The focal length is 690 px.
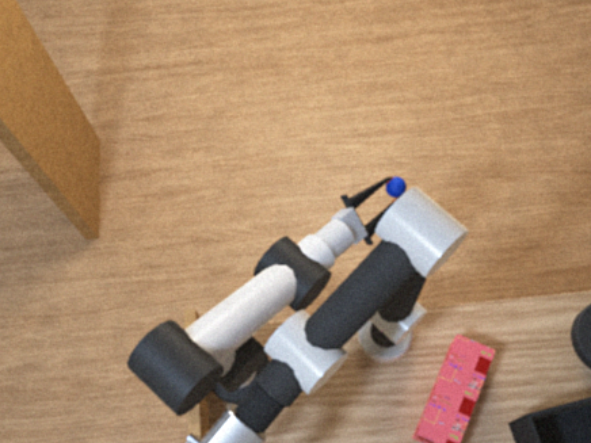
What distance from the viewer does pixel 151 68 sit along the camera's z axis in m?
2.57

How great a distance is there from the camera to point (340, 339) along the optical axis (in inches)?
33.79

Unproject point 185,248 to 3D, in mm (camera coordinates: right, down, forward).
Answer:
(-367, 91, 2279)

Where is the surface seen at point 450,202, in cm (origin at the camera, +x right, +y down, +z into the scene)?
(52.2, -6.3, 230.6)

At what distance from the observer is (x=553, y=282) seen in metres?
2.18

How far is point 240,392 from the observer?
1225 mm

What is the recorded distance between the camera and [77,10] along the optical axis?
269.6cm

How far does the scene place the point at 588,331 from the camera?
1.24m

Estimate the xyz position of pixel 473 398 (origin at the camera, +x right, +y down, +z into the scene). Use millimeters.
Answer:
(309, 308, 1169)

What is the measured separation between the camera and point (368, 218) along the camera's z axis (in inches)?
90.35

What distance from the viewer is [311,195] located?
7.670 ft

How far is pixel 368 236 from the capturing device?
1.25 metres
